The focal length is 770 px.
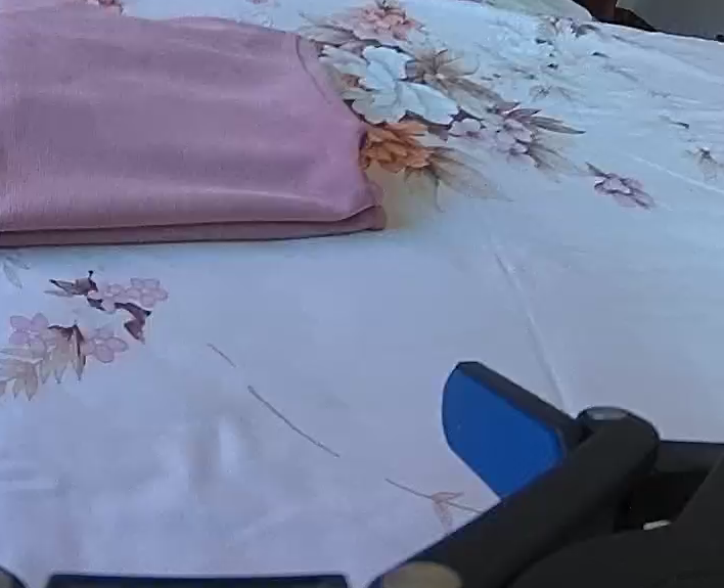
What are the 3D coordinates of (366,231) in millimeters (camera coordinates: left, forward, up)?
(-3, 443, 36)

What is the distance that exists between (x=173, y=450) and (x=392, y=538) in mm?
93

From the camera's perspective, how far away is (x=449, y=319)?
1.305 ft

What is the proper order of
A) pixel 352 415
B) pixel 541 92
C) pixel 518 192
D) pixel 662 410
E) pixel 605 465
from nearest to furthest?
pixel 605 465, pixel 352 415, pixel 662 410, pixel 518 192, pixel 541 92

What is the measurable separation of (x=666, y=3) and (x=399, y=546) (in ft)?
12.360

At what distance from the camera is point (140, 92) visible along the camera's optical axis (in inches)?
17.50

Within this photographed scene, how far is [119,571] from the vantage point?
248 mm

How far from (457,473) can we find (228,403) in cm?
10.3

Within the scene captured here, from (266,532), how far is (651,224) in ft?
1.207

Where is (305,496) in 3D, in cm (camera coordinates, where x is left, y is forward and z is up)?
(2.0, 29.5, -8.0)

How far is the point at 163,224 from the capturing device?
1.278 feet

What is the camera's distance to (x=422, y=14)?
0.747 metres

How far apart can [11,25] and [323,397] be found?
0.332 m

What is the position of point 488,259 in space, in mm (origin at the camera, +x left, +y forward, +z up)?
(-74, 445, 19)

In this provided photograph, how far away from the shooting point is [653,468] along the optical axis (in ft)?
0.308

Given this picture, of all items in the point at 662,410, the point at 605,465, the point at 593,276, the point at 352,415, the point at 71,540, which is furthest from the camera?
the point at 593,276

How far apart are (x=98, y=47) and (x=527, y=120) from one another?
1.134 feet

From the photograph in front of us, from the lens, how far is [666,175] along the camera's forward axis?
59.2 centimetres

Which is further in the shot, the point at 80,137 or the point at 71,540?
the point at 80,137

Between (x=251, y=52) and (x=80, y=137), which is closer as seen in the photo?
(x=80, y=137)

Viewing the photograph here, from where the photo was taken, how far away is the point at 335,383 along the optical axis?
34.6cm

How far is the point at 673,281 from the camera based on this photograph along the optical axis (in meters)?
0.473
